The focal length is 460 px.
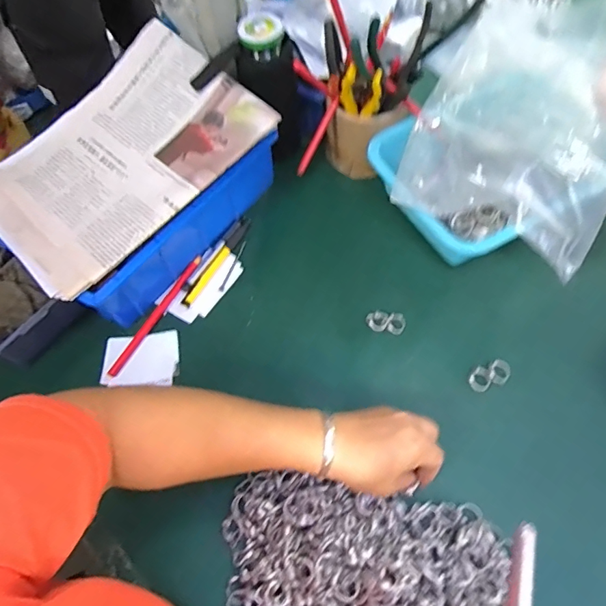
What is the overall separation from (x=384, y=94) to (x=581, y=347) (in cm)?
34.1

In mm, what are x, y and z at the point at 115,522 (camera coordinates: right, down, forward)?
(-174, 204, 432)

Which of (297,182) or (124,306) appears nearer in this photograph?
(124,306)

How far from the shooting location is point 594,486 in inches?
17.46

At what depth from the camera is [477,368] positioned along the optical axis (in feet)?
1.546

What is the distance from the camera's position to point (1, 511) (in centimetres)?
24.1

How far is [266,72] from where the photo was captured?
529 mm

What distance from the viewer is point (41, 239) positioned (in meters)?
0.474

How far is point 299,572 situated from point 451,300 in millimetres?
309

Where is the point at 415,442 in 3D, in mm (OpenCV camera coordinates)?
(90, 112, 373)

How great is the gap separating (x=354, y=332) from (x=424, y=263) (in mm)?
120

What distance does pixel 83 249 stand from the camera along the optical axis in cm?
46.1

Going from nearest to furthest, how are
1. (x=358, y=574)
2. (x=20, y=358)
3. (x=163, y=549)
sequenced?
(x=358, y=574)
(x=163, y=549)
(x=20, y=358)

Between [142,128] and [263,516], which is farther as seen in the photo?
[142,128]

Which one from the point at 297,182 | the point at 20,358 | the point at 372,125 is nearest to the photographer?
the point at 20,358

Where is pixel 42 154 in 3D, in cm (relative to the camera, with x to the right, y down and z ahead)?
(-29.5, -16.9, 52.7)

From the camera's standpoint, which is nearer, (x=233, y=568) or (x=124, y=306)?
(x=233, y=568)

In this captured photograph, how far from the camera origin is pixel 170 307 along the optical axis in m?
0.530

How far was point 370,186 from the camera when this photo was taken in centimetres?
60.6

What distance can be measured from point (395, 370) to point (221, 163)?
0.934 feet

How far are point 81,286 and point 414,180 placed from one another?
35.3cm

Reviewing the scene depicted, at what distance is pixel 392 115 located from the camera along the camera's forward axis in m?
0.542

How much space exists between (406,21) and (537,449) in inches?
20.52
